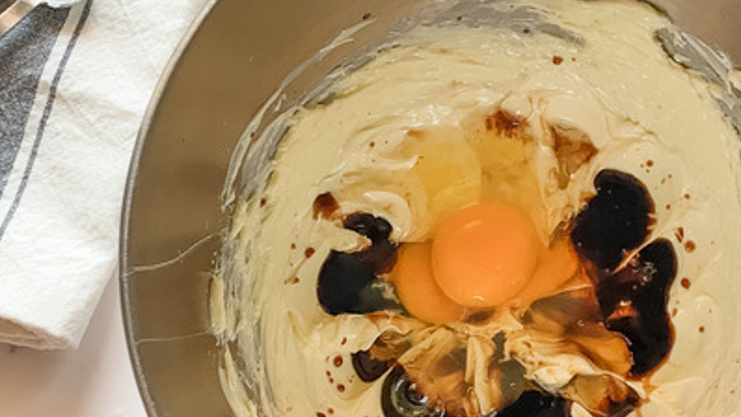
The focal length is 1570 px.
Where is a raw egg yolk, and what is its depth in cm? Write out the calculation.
Position in the image: (485, 254)
Edges: (438, 283), (531, 224)
Size in the image = sqrt((531 - 438)^2 + (283 - 224)^2) = 110 px
Real size: about 4.1 cm
Depth = focal length * real size / size in the image = 1570 * 4.1 / 110 = 58.5 cm
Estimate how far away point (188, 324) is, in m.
0.510
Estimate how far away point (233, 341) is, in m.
0.532
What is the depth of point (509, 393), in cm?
57.7
